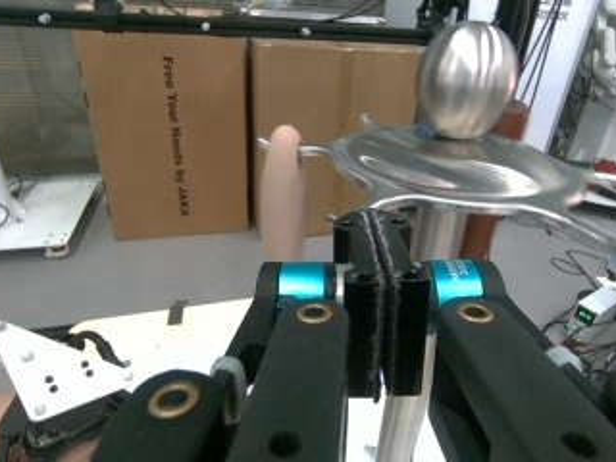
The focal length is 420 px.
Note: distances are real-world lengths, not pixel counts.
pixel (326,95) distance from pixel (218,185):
0.65 meters
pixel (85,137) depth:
2.49 meters
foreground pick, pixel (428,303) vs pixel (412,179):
Pixel (428,303)
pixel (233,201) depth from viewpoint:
2.03 meters
